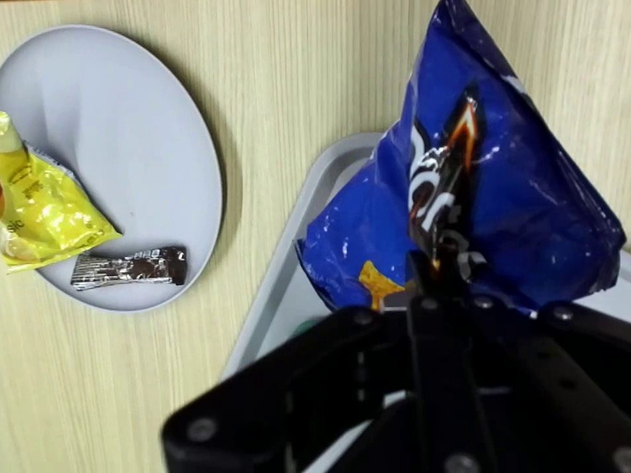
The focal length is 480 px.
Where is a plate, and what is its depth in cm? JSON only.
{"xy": [99, 106], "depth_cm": 43.6}
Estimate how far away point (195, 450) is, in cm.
8.2
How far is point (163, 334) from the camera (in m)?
0.483
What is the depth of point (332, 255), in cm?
19.7
